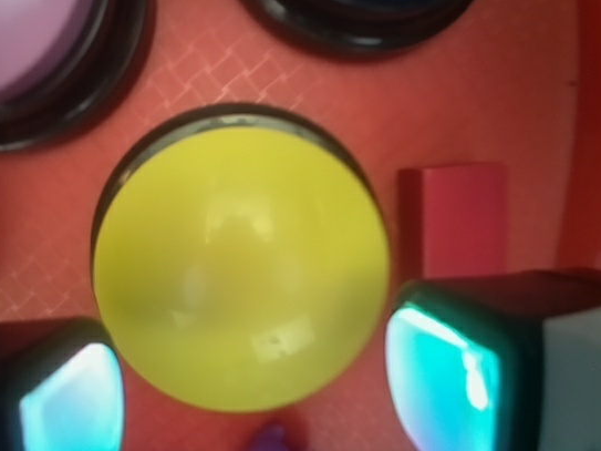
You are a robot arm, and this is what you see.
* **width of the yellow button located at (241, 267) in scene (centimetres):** 7
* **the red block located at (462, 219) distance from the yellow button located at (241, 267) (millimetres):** 70
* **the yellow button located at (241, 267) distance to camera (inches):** 3
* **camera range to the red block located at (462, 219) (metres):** 0.11
